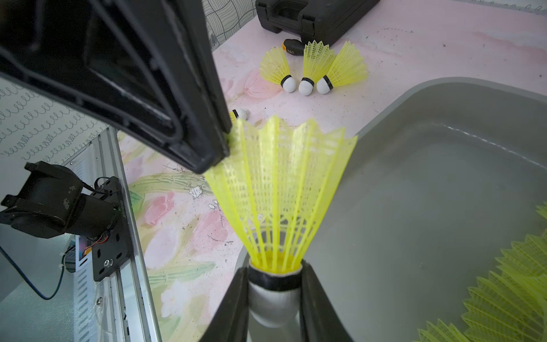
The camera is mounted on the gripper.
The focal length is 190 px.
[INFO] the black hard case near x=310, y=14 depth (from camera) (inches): 14
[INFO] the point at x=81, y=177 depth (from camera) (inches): 19
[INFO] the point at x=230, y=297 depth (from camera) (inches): 3
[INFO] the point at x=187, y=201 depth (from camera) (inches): 14
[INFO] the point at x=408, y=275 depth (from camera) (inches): 8
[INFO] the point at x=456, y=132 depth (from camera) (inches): 10
